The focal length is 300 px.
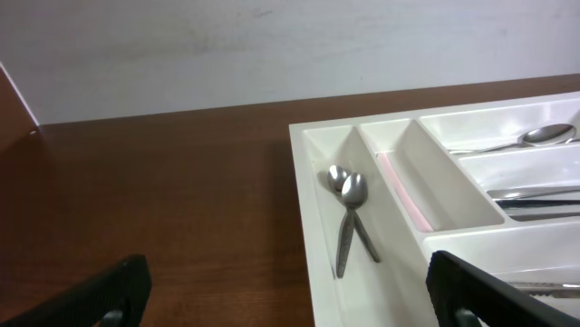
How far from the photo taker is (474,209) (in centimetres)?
28.0

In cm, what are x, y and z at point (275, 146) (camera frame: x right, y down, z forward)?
(-2.4, -2.8, 47.6)

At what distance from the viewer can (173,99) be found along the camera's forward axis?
2.040 feet

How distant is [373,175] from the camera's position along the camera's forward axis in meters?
0.33

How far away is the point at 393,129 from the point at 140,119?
0.51 metres

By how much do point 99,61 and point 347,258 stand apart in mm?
601

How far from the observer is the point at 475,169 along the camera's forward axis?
13.22 inches

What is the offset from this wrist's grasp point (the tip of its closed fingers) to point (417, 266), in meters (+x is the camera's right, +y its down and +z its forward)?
(0.101, 0.047, 0.137)

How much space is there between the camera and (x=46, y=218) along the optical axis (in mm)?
384

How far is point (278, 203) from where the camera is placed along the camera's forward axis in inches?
14.40

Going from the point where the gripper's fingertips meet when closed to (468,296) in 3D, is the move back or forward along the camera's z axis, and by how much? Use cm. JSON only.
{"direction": "back", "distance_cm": 2.0}

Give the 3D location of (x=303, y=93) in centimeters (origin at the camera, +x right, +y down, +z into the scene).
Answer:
(2.6, -14.9, 62.0)

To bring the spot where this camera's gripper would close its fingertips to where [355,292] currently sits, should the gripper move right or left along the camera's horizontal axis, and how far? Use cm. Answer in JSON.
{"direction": "right", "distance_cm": 5.8}

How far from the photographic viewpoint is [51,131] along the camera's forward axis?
0.62m

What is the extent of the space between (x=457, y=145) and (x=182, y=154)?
422 mm

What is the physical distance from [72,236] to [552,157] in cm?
57.0

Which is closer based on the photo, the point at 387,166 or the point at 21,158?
the point at 387,166

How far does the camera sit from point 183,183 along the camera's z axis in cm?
42.0

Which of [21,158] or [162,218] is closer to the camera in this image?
[162,218]

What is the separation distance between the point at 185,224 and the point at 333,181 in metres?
0.19

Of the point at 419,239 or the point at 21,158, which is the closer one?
the point at 419,239

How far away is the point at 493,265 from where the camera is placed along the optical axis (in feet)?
0.83

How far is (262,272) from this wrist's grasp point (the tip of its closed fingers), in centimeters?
20.6

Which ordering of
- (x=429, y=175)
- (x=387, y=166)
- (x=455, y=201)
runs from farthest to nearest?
(x=387, y=166) > (x=429, y=175) > (x=455, y=201)

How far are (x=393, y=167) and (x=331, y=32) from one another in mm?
307

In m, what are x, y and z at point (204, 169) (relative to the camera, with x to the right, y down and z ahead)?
(-0.130, 0.008, 0.441)

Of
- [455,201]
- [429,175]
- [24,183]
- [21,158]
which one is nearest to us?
[455,201]
